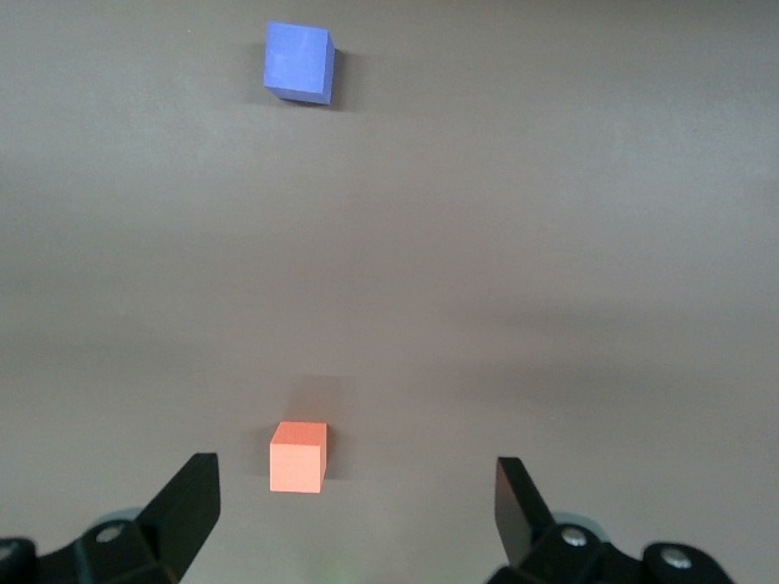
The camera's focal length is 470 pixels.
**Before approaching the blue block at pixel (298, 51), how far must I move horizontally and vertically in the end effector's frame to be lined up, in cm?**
7.9 cm left, then 26.2 cm up

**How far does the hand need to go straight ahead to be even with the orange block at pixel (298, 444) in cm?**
about 38.1 cm

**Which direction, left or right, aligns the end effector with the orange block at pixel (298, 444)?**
left

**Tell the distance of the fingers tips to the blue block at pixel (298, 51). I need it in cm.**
about 42.9 cm

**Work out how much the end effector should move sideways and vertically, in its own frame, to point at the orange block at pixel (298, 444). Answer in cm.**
9.7 cm left, then 16.5 cm down

